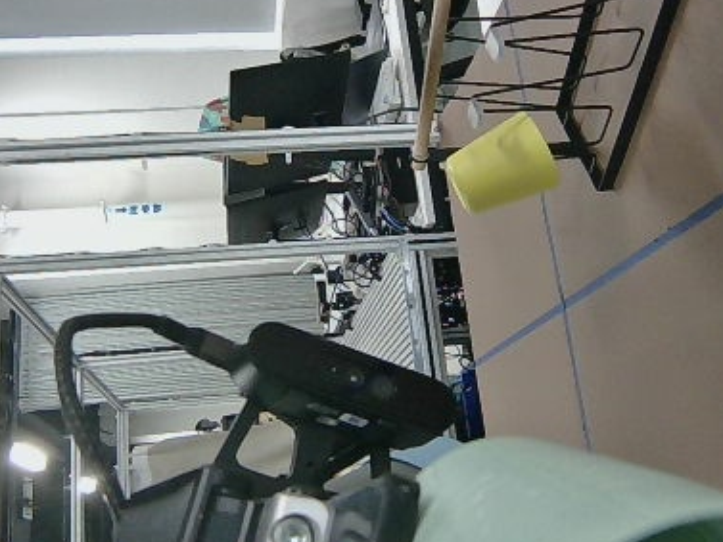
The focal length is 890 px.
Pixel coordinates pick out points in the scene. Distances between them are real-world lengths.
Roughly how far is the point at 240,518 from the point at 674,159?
1.904 ft

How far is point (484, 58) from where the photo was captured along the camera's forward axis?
48.10 inches

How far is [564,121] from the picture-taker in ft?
3.022

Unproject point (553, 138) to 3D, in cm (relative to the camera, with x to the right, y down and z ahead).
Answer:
(21.4, -14.8, 98.4)

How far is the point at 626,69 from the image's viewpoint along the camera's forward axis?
786 mm

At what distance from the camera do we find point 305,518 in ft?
0.803

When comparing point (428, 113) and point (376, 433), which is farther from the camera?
point (428, 113)

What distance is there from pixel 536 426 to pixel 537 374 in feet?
0.236

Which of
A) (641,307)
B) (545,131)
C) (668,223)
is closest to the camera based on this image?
(668,223)

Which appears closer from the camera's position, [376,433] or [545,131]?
[376,433]

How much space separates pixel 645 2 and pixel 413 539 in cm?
63.1

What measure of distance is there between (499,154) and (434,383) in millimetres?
442

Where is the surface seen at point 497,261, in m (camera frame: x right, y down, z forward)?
(0.188, -0.014, 1.227)

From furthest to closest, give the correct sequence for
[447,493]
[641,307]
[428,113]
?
[428,113]
[641,307]
[447,493]

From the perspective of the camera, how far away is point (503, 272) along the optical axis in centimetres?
120.2

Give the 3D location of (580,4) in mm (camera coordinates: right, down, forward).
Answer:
(213, -259, 846)

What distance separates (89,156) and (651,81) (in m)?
0.945

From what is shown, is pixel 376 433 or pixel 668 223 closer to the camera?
pixel 376 433

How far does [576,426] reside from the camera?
995 millimetres

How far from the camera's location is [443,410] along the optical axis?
1.203 feet

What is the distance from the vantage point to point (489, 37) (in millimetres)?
1010

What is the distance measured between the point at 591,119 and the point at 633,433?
0.304 meters

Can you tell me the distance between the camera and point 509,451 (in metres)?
0.247
